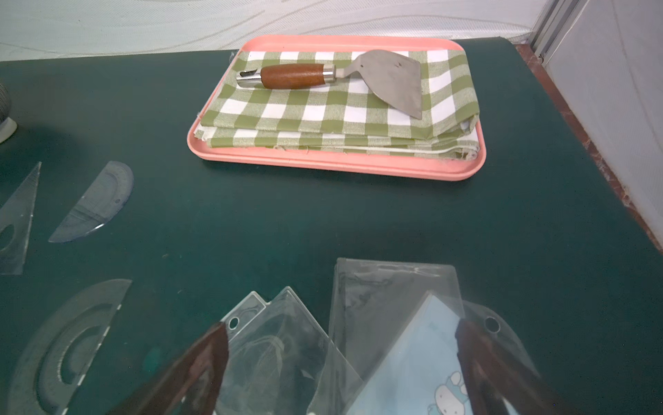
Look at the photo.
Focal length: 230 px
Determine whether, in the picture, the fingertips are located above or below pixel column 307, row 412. above
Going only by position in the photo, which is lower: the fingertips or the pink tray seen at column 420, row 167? the fingertips
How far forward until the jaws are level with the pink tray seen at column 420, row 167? about 6.2 inches
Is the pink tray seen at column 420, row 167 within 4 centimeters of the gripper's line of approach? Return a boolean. false
